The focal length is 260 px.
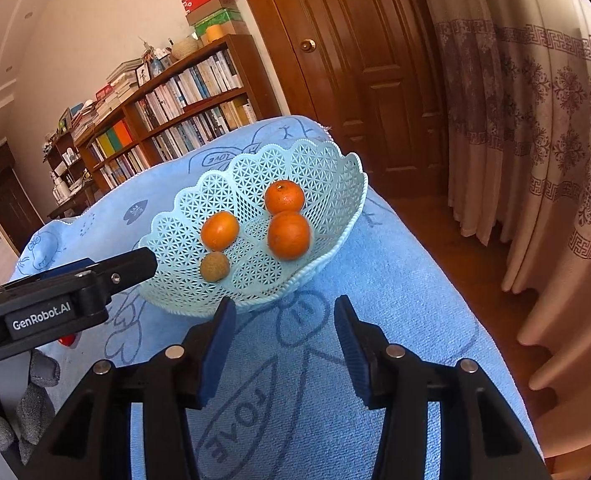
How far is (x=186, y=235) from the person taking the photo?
25.8 centimetres

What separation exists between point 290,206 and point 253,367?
14.6 centimetres

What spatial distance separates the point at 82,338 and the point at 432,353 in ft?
1.16

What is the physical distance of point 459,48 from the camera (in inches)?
21.09

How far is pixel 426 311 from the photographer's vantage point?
0.466 feet

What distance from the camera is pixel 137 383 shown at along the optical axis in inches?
2.38

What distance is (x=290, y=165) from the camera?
0.896 feet

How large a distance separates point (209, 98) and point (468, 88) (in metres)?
1.14

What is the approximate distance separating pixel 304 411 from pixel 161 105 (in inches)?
60.24

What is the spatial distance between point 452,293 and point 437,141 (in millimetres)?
1266

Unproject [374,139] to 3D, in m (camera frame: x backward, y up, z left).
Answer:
(-1.215, 0.520, -0.413)

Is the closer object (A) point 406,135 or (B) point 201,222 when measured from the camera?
(B) point 201,222

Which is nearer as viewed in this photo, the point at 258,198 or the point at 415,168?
the point at 258,198

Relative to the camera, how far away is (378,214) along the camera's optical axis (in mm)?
228

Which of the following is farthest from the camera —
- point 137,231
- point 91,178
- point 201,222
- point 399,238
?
point 91,178

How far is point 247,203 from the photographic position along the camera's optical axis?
0.950ft

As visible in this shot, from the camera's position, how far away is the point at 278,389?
0.442 ft

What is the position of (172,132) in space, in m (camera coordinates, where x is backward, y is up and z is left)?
(-1.260, 0.615, 0.703)

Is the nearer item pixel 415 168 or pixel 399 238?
pixel 399 238

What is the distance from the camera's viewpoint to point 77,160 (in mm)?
1687

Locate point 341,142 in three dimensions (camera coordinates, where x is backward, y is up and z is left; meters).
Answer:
(-1.275, 0.511, -0.248)

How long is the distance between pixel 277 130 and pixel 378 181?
3.443 feet

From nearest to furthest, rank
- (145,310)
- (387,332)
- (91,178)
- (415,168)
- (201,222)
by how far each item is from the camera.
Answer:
1. (387,332)
2. (145,310)
3. (201,222)
4. (415,168)
5. (91,178)
